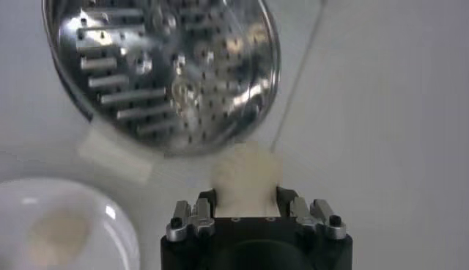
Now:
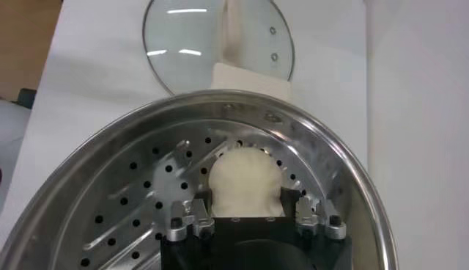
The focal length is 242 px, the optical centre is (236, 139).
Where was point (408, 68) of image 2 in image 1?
[331, 45]
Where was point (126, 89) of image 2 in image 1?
out of view
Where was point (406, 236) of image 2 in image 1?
[293, 147]
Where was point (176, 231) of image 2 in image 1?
on the gripper
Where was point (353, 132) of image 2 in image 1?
[284, 77]
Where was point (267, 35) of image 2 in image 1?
out of view
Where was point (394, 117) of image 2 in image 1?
[313, 74]
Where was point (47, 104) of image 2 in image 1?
out of view
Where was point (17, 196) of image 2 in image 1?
out of view
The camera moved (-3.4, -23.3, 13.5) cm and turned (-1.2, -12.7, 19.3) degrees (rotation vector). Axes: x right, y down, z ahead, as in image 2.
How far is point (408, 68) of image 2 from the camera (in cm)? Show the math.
In image 1: (331, 45)
Lens distortion: small
Without the rotation = (331, 45) rotated by (1.2, 12.7, -19.3) degrees = (356, -10)
Disparity in y = -10 - 68 = -78 px
Pixels from centre = -10 - 139 = -149 px
Depth = (focal length * move down - pixels from centre * move ahead) / disparity = (242 * (-23.3) - (-149) * 13.5) / (-78) = (-5638.6 - (-2011.5)) / (-78) = -3627.1 / (-78) = 46.5 cm
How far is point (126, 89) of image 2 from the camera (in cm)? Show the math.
In image 1: out of view, so can't triangulate
Estimated depth: about 39.1 cm
